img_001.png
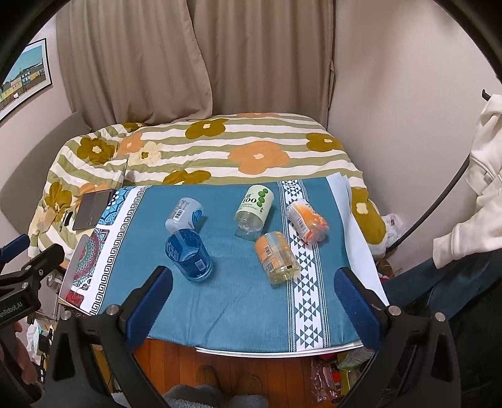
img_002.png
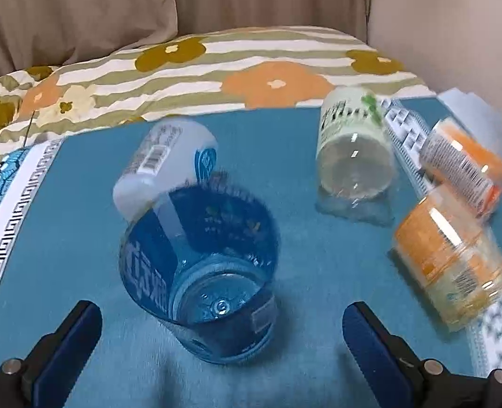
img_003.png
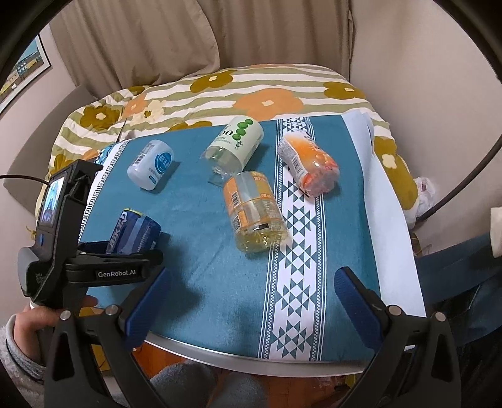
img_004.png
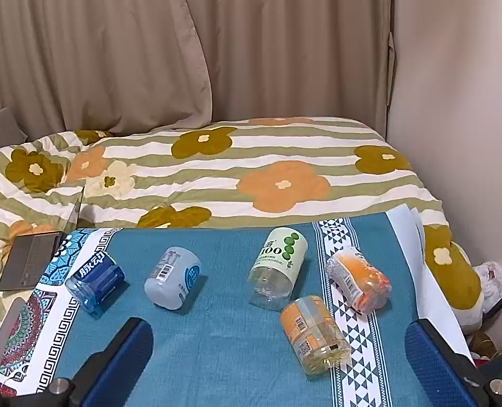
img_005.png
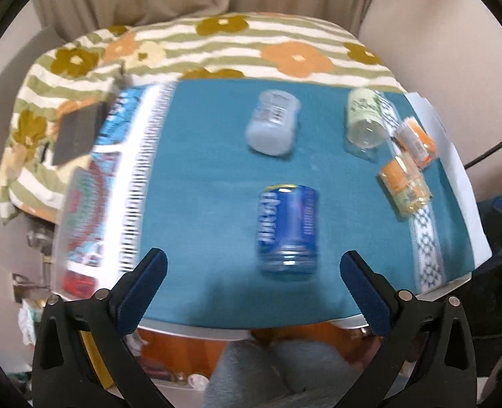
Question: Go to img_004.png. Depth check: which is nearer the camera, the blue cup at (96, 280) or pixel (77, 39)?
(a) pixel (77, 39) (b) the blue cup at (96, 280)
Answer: (b)

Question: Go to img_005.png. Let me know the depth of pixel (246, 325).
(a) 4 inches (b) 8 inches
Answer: (b)

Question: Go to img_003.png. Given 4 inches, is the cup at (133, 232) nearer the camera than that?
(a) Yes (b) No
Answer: (b)

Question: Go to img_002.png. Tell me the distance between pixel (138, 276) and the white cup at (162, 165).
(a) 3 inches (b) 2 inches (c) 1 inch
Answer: (a)

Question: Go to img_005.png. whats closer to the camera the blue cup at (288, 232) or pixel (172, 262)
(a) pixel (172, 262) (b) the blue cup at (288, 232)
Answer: (b)

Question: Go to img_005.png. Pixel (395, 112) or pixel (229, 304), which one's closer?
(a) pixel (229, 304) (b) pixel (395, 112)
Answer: (a)

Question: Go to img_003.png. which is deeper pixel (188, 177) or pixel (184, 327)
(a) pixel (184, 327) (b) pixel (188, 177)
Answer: (b)

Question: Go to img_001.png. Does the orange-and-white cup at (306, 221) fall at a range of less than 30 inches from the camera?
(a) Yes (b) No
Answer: (a)

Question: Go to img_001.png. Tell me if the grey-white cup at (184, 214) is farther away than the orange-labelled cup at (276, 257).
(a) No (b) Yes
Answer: (b)

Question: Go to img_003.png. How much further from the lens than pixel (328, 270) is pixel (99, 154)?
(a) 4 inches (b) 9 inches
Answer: (b)

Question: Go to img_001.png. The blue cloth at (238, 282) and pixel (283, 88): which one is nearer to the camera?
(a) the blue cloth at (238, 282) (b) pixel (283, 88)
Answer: (a)

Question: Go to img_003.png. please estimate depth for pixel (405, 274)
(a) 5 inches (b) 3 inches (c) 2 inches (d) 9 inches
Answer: (a)

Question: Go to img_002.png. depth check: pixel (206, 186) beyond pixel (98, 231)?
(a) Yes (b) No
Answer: (b)

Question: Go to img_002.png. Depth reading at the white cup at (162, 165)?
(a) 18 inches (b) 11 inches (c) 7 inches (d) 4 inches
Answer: (c)

